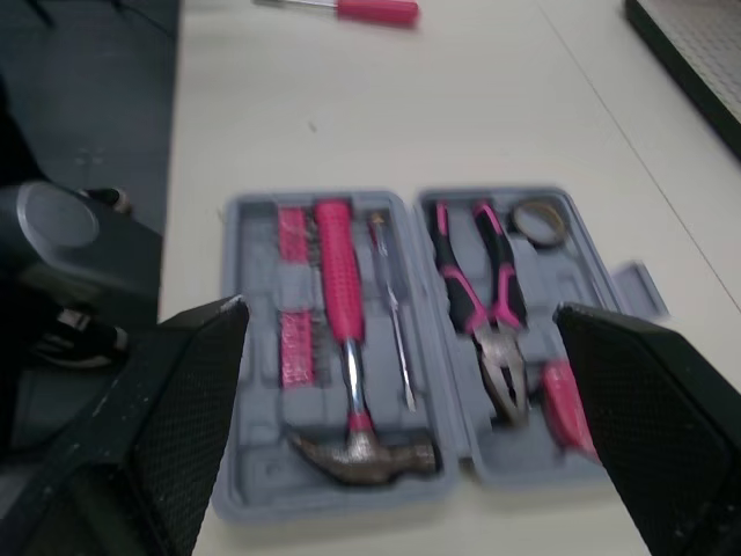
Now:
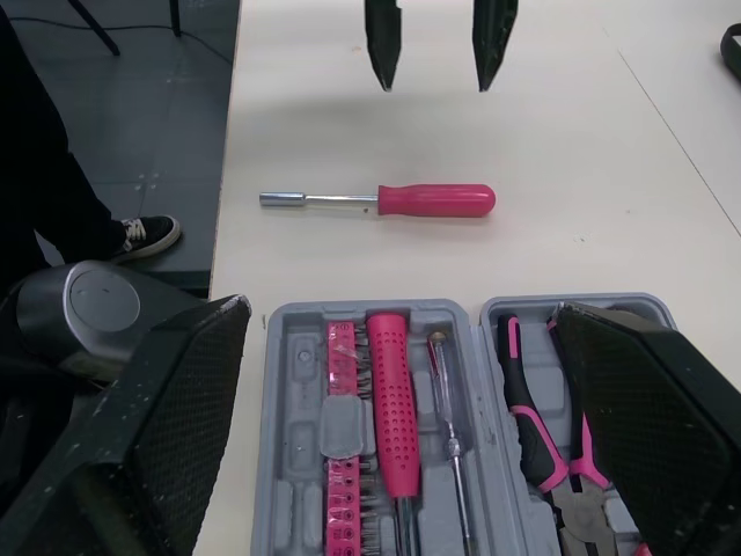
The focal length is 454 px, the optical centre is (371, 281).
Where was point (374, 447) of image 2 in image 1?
[323, 305]
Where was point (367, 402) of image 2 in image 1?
[316, 271]
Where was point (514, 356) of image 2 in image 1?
[443, 233]
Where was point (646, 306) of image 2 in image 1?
[556, 198]
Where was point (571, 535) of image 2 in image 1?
[490, 363]
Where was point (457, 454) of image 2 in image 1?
[395, 306]
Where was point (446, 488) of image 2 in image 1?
[385, 332]
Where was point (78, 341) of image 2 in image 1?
[36, 253]
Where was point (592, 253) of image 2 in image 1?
[512, 162]
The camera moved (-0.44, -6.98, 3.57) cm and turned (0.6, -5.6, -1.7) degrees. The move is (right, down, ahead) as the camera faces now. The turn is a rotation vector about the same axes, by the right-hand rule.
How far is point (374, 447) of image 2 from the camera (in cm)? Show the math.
In image 1: (323, 305)
Lens distortion: small
With the camera's turn undone = (323, 305) rotated by (-0.6, 5.6, 1.7) degrees = (367, 309)
Parallax in y = 309 − 447 = -138 px
Pixels from centre = 309 − 281 = 28 px
Depth = (focal length × move down − pixels from centre × move ahead) ÷ parallax = (454 × (-6.98) − 28 × 3.57) ÷ (-138) = (-3168.92 − 99.96) ÷ (-138) = -3268.88 ÷ (-138) = 23.7 cm
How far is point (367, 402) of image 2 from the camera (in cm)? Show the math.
In image 1: (316, 271)
Lens distortion: small
With the camera's turn undone = (316, 271) rotated by (-0.6, 5.6, 1.7) degrees = (361, 275)
Parallax in y = 275 − 402 = -127 px
Pixels from centre = 275 − 281 = -6 px
Depth = (focal length × move down − pixels from centre × move ahead) ÷ parallax = (454 × (-6.98) − (-6) × 3.57) ÷ (-127) = (-3168.92 − (-21.42)) ÷ (-127) = -3147.5 ÷ (-127) = 24.8 cm
